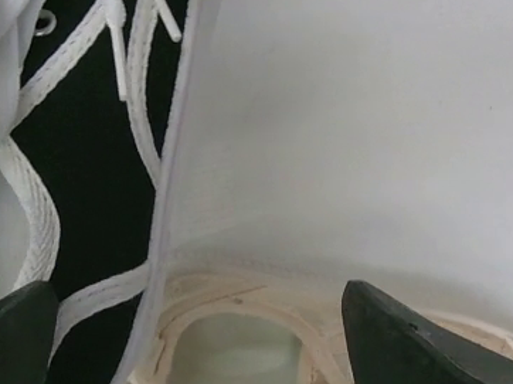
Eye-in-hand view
Question: What is the distance between the camera and the sneaker at x=23, y=0?
Answer: 0.131 m

Question: The sneaker at x=23, y=0 left of the gripper?
Answer: Yes

